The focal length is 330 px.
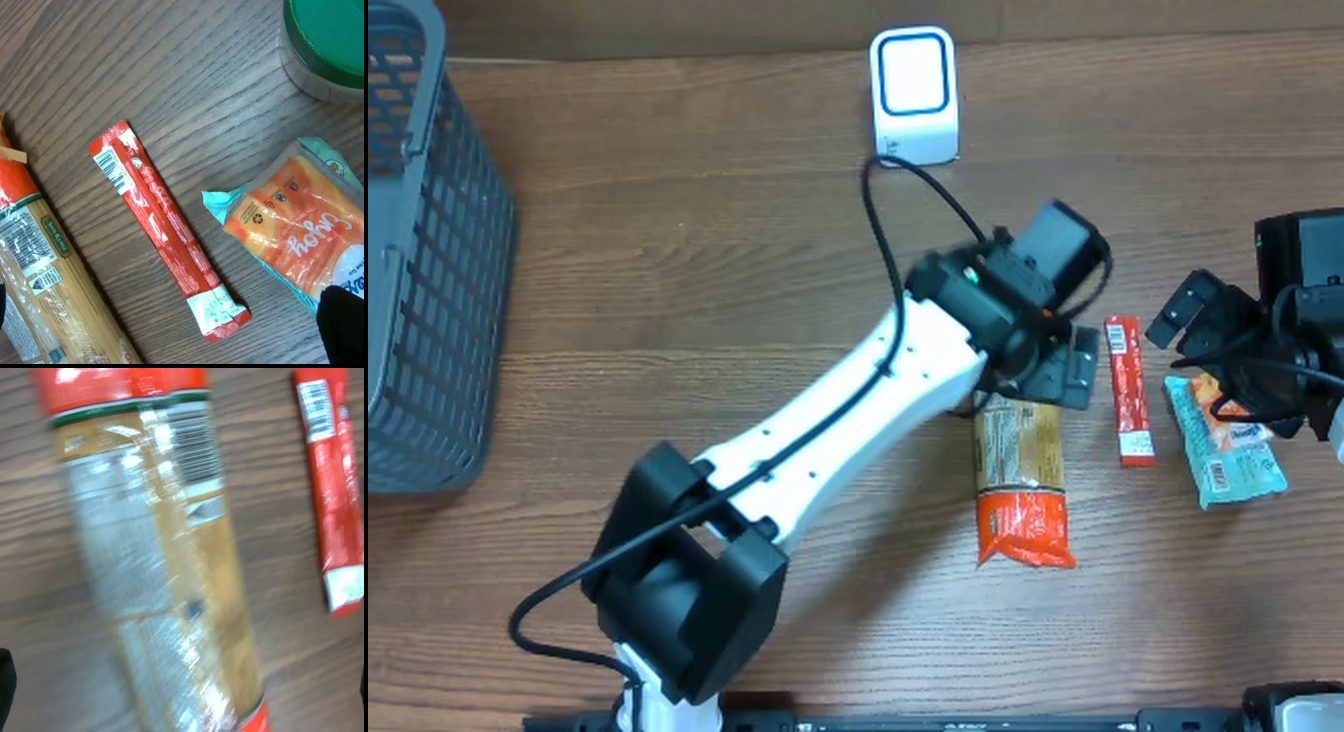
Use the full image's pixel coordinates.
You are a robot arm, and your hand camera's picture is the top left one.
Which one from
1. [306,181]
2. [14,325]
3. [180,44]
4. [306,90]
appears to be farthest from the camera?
[14,325]

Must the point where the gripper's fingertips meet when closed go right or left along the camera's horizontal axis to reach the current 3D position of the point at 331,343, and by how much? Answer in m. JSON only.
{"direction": "right", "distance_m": 0.046}

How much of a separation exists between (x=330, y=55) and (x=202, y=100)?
0.337ft

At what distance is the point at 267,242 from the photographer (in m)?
0.16

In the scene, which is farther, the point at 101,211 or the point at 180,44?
the point at 101,211

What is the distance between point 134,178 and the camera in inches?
8.50

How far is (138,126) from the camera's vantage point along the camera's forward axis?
221 mm

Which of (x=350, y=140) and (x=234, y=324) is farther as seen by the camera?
(x=234, y=324)

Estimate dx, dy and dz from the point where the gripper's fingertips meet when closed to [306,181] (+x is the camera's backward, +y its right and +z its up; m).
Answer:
(-0.044, 0.057, 0.035)

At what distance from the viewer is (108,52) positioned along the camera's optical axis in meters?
0.22

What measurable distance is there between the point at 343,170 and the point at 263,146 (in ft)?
0.15

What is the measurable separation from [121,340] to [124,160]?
0.425 feet

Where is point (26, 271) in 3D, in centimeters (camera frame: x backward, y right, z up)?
(-22.3, -10.9, -6.3)

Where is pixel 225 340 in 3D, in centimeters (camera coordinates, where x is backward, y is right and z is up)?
(-22.6, 3.0, -10.8)

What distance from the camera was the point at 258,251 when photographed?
15.9 centimetres

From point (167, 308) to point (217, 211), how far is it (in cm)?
8.8

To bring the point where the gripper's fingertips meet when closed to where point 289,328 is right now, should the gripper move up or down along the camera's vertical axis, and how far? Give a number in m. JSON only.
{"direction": "down", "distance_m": 0.059}

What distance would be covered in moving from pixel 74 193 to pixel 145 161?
6.5 cm

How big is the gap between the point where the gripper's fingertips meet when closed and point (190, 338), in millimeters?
158

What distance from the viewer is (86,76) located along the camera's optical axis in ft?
0.74

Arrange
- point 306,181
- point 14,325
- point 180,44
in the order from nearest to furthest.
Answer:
point 306,181, point 180,44, point 14,325

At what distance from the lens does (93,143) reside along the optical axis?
0.22 metres

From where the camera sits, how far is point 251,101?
0.20 metres

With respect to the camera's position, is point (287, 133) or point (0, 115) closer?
point (287, 133)

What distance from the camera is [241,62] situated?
19.9cm

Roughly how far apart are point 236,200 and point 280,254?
1.26 inches

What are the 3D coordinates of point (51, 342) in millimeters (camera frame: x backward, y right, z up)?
(-221, -91, -111)
